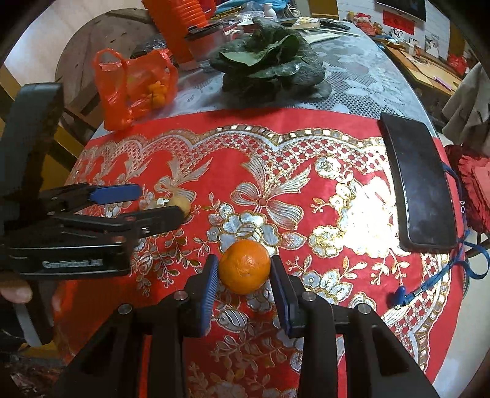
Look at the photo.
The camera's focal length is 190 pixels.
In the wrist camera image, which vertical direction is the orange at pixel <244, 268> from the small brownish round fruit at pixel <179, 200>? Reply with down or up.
down
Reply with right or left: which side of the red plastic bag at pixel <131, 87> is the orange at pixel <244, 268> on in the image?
right
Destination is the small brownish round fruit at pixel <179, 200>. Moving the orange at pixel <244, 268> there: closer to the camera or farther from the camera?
farther
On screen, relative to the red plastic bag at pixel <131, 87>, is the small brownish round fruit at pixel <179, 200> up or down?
down
